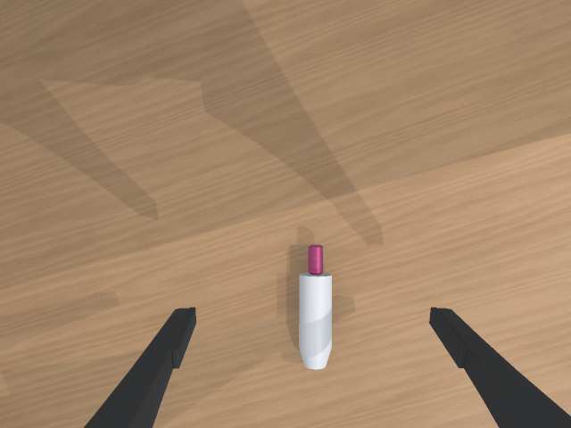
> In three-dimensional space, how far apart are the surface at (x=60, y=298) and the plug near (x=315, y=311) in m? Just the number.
0.109
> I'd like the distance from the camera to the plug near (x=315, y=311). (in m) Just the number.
0.150
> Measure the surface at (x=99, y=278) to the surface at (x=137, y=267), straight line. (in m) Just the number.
0.017
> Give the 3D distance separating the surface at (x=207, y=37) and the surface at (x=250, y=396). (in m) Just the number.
0.144
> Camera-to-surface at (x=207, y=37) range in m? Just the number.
0.170
